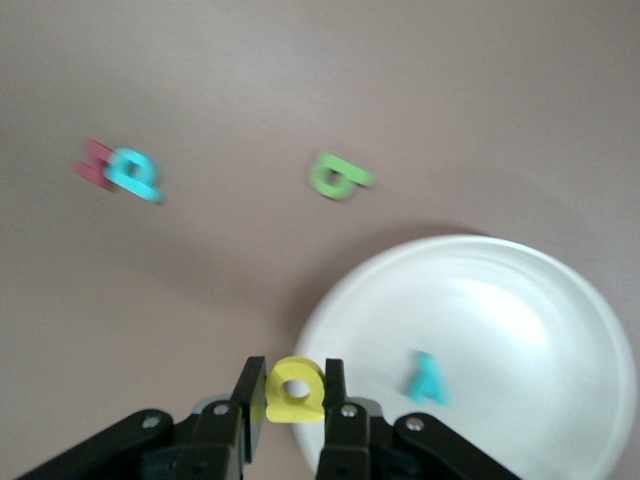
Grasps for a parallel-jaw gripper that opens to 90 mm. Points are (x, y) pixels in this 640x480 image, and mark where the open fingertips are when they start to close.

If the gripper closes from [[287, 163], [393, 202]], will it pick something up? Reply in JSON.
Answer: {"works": true}

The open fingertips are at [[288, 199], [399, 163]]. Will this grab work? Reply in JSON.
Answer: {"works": true}

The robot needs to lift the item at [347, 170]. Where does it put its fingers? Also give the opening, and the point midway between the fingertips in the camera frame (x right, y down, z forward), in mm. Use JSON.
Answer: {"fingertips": [[321, 209], [349, 147]], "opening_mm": 42, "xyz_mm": [8, -39, 242]}

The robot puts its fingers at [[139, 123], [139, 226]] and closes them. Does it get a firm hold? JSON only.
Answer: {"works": true}

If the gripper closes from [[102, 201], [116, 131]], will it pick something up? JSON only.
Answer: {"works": true}

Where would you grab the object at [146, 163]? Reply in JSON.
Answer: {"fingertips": [[113, 206], [127, 131]]}

